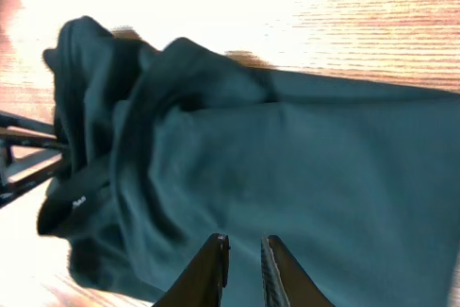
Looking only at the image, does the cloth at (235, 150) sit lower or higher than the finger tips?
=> higher
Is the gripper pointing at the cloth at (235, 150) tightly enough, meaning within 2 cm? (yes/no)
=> no
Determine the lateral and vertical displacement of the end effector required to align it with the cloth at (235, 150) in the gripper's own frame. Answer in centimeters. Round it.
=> left: 1 cm / down: 3 cm
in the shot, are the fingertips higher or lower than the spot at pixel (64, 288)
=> higher
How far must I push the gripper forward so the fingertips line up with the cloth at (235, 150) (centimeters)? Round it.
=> around 13 cm
